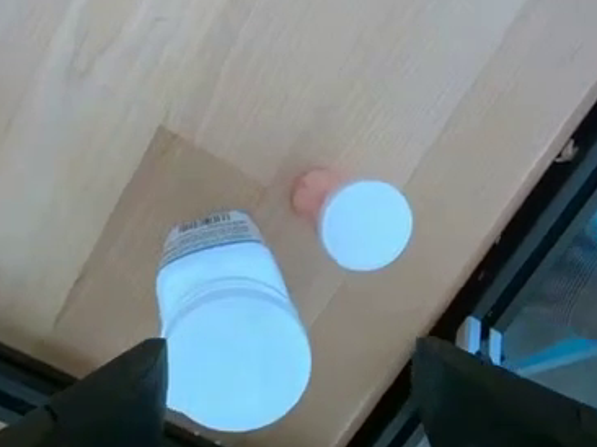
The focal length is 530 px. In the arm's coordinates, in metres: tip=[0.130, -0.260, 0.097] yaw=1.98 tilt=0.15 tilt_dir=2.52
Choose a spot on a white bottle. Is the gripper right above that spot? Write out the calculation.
White bottle: at (230, 325)
Spot straight below the gripper: (266, 323)
Offset right in the image: about -0.009 m
Offset up in the image: about 0.001 m
Image right, in the arm's axes = (cos(yaw), sin(yaw)) = (cos(1.98), sin(1.98)) = (-0.398, 0.917)
Image up, in the arm's axes = (-sin(yaw), cos(yaw)) = (-0.917, -0.398)
Move = offset right * image right + offset up * image up = -0.009 * (-0.398, 0.917) + 0.001 * (-0.917, -0.398) = (0.003, -0.009) m
Goal = tip + move = (0.130, -0.260) + (0.003, -0.009) = (0.133, -0.269) m
Length of the move = sqrt(0.003^2 + (-0.009)^2) = 0.009 m
Lined up (within 0.02 m)? 0.009 < 0.02, so yes
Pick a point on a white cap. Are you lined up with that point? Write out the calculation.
White cap: at (366, 221)
Spot straight below the gripper: (266, 323)
Offset right in the image: about 0.031 m
Offset up in the image: about 0.022 m
Image right, in the arm's axes = (cos(yaw), sin(yaw)) = (cos(1.98), sin(1.98)) = (-0.398, 0.917)
Image up, in the arm's axes = (-sin(yaw), cos(yaw)) = (-0.917, -0.398)
Move = offset right * image right + offset up * image up = 0.031 * (-0.398, 0.917) + 0.022 * (-0.917, -0.398) = (-0.033, 0.020) m
Goal = tip + move = (0.130, -0.260) + (-0.033, 0.020) = (0.097, -0.240) m
Length of the move = sqrt((-0.033)^2 + 0.020^2) = 0.039 m
Lined up (within 0.02 m)? 0.039 >= 0.02, so no
